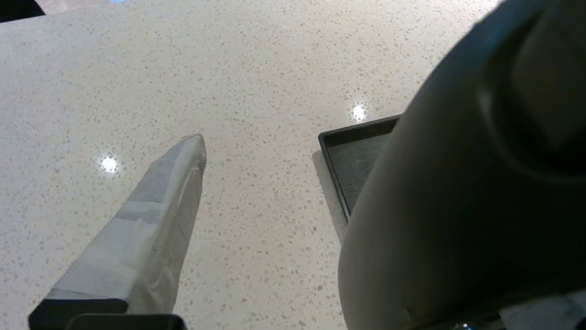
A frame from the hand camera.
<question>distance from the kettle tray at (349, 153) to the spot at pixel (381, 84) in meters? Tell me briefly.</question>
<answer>~0.098 meters</answer>
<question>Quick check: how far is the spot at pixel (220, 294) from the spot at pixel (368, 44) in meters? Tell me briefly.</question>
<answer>Estimated: 0.305 meters.</answer>
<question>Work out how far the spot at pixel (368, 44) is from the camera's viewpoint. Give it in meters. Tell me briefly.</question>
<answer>Approximately 0.402 meters.</answer>
